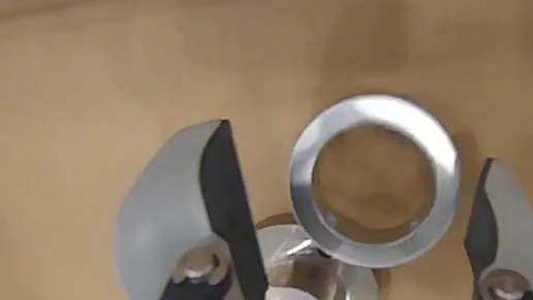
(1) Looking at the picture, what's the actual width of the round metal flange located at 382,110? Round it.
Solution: 5 cm
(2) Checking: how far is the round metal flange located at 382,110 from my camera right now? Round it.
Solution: 14 cm
